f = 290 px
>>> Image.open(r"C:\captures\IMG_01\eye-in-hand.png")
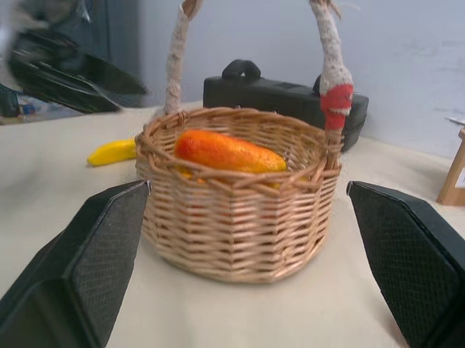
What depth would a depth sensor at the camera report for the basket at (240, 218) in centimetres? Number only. 21.0
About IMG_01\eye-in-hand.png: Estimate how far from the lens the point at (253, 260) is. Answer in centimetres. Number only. 22.4
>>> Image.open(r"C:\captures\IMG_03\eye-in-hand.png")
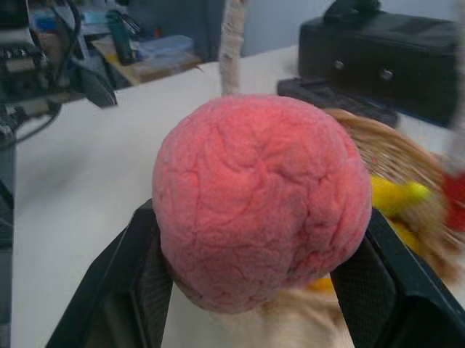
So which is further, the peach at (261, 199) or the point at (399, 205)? point at (399, 205)
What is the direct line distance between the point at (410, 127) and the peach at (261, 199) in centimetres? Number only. 53.9
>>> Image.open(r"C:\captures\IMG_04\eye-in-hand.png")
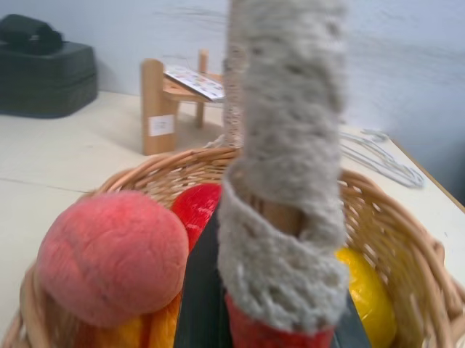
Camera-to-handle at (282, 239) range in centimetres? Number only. 5.1
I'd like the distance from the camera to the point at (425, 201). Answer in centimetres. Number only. 43.1
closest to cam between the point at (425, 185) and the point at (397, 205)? point at (397, 205)
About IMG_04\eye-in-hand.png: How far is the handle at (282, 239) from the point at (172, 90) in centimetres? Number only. 37.6
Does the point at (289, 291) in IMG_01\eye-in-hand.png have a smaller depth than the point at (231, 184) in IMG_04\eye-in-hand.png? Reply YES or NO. NO
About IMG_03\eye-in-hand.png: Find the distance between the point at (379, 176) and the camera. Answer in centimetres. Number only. 29.2
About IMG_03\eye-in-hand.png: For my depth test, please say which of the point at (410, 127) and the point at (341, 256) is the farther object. point at (410, 127)
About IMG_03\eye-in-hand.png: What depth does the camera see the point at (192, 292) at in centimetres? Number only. 6.8
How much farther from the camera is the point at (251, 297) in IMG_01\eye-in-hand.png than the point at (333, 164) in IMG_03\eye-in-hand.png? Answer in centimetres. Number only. 16.9
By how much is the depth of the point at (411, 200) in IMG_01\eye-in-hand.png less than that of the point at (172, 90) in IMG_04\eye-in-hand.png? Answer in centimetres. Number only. 32.2
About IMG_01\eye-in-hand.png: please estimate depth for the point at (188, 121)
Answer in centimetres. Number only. 34.2
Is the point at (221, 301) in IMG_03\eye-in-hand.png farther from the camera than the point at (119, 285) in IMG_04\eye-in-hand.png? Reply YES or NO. NO
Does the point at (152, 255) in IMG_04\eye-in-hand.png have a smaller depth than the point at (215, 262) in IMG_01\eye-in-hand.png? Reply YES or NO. YES
